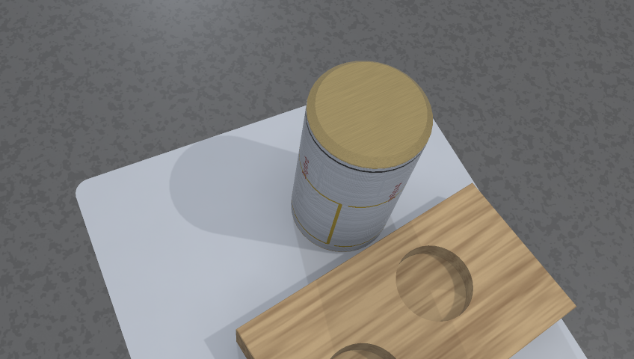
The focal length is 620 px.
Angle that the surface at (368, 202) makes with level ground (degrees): 90
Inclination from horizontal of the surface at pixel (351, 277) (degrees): 0
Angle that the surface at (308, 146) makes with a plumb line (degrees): 0
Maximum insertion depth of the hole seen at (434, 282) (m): 0.014
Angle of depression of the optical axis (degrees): 62
